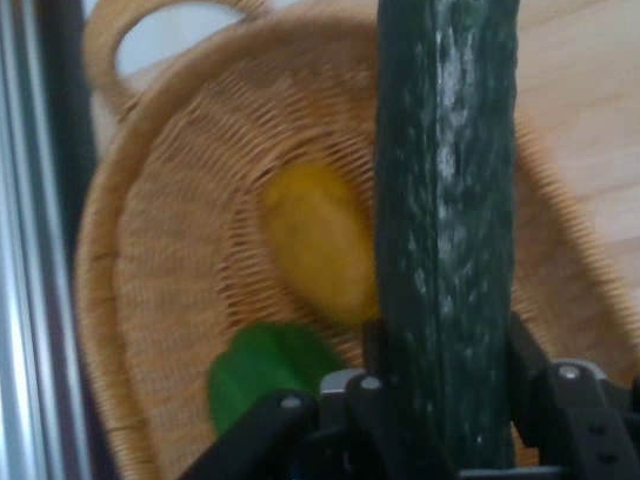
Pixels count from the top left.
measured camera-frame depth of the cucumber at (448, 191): 15.7 cm
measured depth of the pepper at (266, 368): 35.1 cm
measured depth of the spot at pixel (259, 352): 35.6 cm
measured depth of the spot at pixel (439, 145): 15.7 cm
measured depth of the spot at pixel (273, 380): 34.6 cm
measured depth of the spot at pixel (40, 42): 50.3 cm
